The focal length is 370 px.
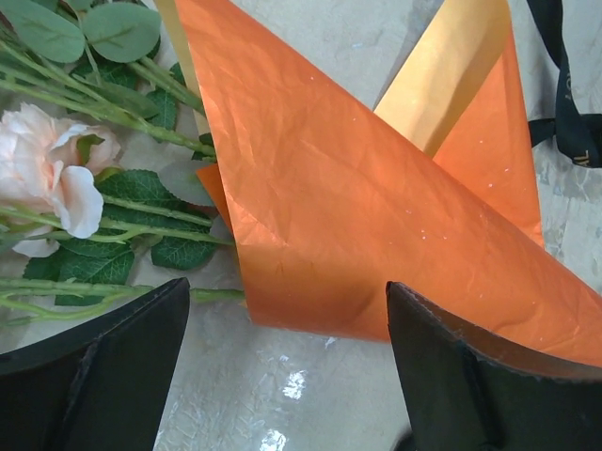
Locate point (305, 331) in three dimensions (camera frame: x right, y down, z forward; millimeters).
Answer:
(-1, 50, 179)

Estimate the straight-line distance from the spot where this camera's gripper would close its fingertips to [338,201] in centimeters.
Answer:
4.3

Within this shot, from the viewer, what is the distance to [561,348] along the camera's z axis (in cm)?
22.5

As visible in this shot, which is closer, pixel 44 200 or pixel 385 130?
pixel 44 200

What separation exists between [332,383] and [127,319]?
0.17m

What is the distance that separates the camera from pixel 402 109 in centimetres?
25.7

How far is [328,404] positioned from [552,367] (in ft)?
0.61

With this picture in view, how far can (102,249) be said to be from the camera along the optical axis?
0.18 m

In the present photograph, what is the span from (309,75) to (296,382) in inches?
6.91

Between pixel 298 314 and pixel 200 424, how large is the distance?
4.12 inches

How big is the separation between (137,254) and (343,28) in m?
0.21

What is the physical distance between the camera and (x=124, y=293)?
0.594 feet

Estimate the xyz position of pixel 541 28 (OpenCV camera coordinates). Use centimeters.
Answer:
(19.9, -17.0, 30.7)

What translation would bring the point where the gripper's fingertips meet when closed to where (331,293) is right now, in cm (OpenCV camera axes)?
(1.9, 0.4, 1.1)

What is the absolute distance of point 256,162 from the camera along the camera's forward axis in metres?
0.14

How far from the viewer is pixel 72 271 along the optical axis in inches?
7.13

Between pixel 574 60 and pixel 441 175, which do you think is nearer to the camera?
pixel 441 175

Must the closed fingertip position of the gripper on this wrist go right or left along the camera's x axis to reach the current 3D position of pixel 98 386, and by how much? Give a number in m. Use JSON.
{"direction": "left", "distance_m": 0.039}

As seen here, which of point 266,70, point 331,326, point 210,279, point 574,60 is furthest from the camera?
point 574,60

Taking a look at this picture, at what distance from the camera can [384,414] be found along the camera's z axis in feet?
0.78

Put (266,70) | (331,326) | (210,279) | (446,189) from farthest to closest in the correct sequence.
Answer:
(210,279)
(446,189)
(331,326)
(266,70)

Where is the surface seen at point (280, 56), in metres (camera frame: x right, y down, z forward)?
(-0.011, -0.074, 0.157)

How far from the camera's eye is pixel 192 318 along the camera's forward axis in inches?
8.39

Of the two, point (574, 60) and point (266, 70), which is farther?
point (574, 60)

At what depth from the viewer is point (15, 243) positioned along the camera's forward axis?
0.17 m

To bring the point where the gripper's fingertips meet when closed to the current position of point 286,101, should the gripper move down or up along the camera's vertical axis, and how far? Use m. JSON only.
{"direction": "up", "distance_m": 0.078}

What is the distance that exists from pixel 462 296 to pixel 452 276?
0.50 inches
